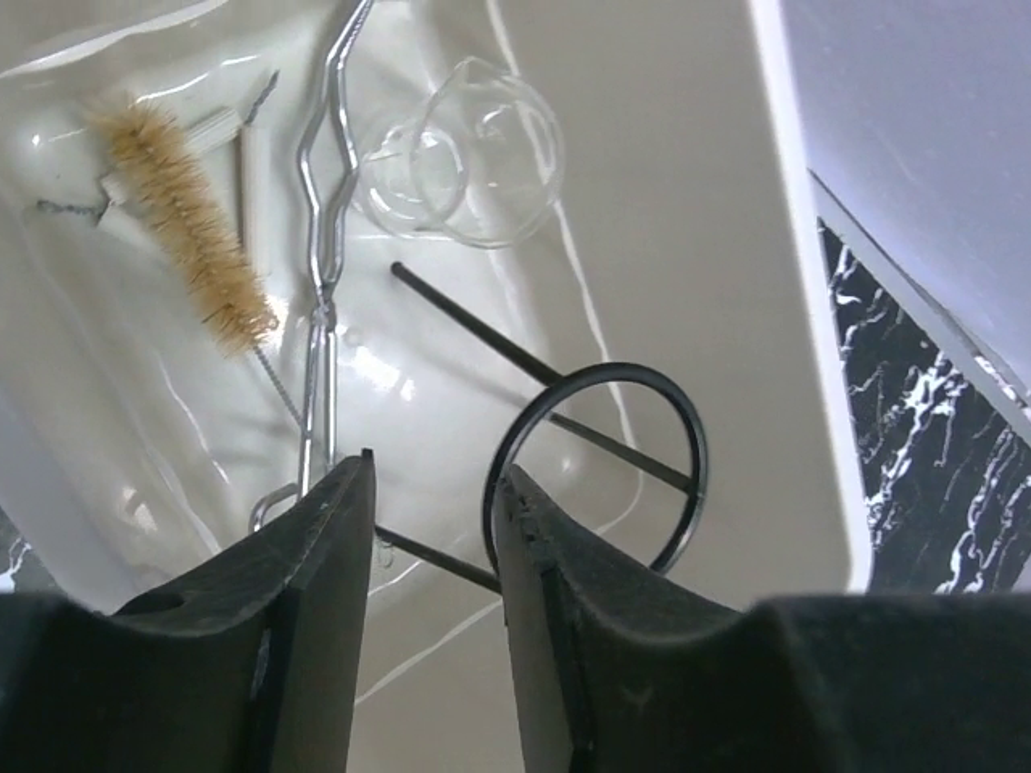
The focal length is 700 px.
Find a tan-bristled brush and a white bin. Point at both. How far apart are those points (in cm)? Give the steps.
Tan-bristled brush: pixel (153, 157), depth ≈ 23.1 cm
White bin: pixel (120, 434), depth ≈ 26.7 cm
Offset in the image plane ≈ 9.9 cm
Depth offset = 26.7 − 23.1 = 3.6 cm
Distance = √(offset in the image plane² + depth offset²) = √(9.9² + 3.6²) = 10.5 cm
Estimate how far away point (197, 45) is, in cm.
23.9
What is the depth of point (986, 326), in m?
0.495
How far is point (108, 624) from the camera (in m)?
0.042
